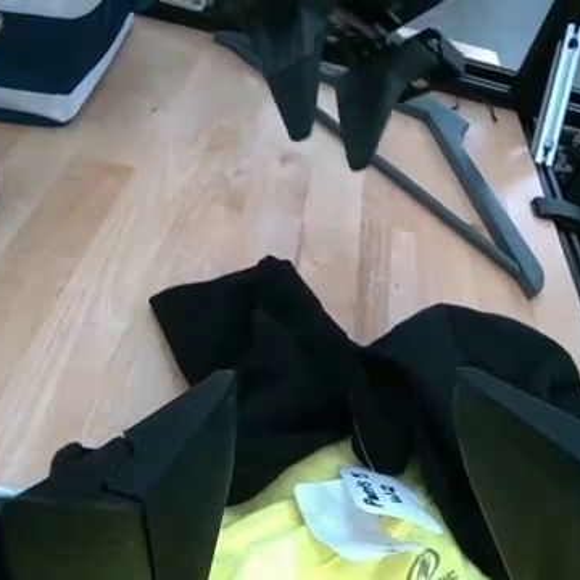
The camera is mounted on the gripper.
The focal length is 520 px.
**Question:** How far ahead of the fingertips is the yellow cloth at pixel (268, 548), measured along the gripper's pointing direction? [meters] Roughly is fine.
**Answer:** Estimated 0.04 m.

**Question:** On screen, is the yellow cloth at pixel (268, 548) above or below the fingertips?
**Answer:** In the picture, the yellow cloth at pixel (268, 548) is below the fingertips.

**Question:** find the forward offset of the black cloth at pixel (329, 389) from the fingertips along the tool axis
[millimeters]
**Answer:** I'd say 115 mm.

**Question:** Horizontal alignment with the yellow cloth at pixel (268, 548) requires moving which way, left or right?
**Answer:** Looks like left.

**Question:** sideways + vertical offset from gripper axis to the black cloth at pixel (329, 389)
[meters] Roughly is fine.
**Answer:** Go 0.01 m right and 0.07 m down.

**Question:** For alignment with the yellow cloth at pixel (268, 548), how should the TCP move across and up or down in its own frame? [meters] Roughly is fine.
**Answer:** Move 0.02 m left and 0.09 m down.

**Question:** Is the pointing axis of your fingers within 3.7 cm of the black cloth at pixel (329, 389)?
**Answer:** no

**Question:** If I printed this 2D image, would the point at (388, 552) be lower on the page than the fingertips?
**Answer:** Yes.

